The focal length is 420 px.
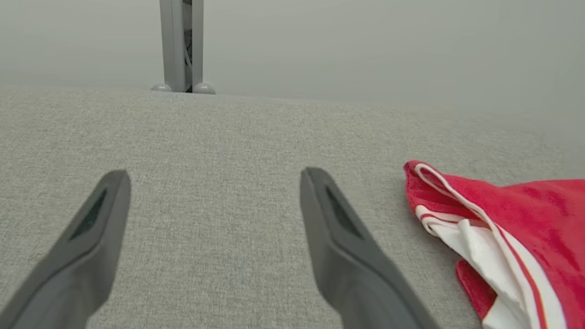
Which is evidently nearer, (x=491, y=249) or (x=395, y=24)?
(x=491, y=249)

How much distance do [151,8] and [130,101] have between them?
0.31 metres

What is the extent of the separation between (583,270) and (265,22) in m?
0.53

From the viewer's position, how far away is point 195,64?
2.246 feet

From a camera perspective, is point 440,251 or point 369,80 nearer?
point 440,251

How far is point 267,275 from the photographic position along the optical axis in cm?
23.1

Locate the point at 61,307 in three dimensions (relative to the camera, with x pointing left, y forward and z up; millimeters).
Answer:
(38, 65, -24)

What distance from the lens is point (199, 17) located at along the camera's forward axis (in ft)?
2.09

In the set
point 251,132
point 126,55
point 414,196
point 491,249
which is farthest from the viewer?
point 126,55

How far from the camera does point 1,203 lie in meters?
0.23

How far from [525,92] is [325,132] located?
510mm

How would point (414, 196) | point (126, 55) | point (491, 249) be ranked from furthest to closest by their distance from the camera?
point (126, 55) > point (414, 196) > point (491, 249)

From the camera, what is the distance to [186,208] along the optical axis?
0.26m

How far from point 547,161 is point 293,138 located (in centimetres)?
21.0

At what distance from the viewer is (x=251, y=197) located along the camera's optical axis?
280mm

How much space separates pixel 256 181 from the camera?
295 millimetres

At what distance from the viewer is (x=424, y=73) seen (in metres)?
0.72

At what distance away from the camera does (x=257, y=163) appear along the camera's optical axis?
0.31 m

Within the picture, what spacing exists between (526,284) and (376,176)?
0.414 ft

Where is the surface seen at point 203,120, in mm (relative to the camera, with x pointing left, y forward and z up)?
(76, 356, 38)

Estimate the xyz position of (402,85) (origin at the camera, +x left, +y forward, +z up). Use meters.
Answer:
(-0.173, 0.726, 0.130)

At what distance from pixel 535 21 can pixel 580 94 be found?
0.514ft

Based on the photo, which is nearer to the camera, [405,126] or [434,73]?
[405,126]
